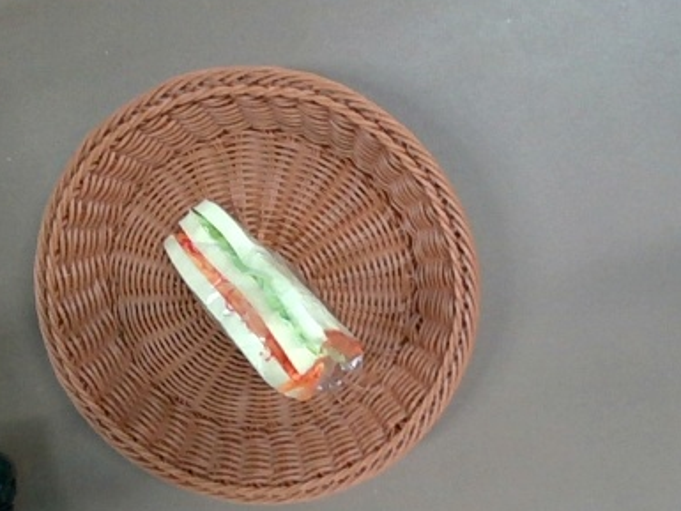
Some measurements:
1. Where along the depth axis is the round reddish-brown basket, counting from the camera? Roughly is fine.
The round reddish-brown basket appears at a camera distance of 50 cm.
2. For my lab report, what is the width of the sandwich? Roughly is fine.
The sandwich is roughly 5 cm across.
3. I want to know how far the sandwich is from the camera. Roughly is fine.
Along the camera's viewing axis, the sandwich is 41 cm out.
4. How far from the sandwich at [264, 303] is the round reddish-brown basket at [110, 373]? Roughly is fine.
The Euclidean distance from the round reddish-brown basket to the sandwich measures 15 cm.
